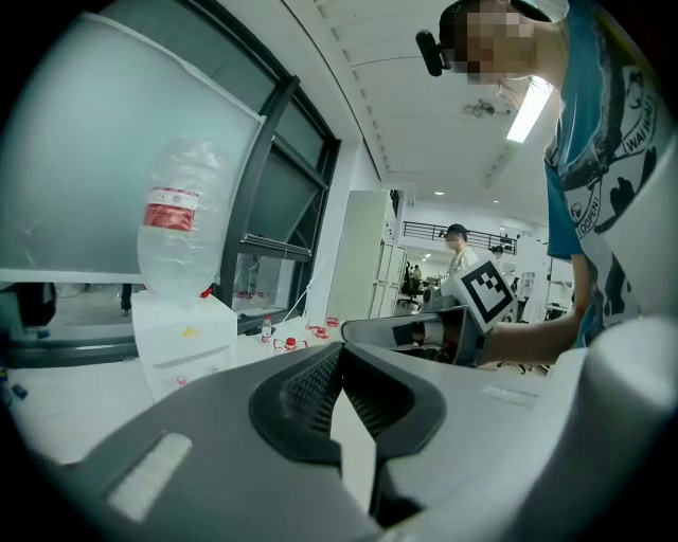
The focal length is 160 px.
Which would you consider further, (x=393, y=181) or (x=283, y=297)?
(x=393, y=181)

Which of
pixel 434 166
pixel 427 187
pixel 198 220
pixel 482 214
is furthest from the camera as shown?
pixel 482 214

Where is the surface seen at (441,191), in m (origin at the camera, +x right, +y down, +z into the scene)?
(1.748, -1.364, 2.379)

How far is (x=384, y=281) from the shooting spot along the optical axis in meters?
1.683

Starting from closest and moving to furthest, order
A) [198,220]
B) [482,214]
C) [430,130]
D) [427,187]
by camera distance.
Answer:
[198,220] → [430,130] → [427,187] → [482,214]

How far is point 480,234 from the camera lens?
5.926m

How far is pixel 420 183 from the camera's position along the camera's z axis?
2480 mm

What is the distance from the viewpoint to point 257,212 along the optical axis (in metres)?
1.169

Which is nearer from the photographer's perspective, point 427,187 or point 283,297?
point 283,297

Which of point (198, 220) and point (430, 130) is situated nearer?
point (198, 220)

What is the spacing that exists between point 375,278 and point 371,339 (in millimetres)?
1410

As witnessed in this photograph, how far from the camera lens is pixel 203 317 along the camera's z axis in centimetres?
34.6

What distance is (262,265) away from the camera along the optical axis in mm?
1595

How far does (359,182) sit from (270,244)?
1.342m

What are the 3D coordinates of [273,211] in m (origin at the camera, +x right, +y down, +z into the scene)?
(-0.604, -0.515, 1.322)

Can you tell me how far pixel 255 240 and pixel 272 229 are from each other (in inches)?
15.66

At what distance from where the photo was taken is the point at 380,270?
5.461 feet

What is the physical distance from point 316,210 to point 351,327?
1688mm

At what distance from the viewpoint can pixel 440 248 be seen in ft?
20.917

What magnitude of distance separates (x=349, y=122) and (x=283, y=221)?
1.320 m

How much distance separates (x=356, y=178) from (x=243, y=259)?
4.942 ft

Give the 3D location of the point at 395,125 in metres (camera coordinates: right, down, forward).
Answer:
(0.685, -1.818, 1.563)

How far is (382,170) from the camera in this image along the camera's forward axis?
8.216 ft
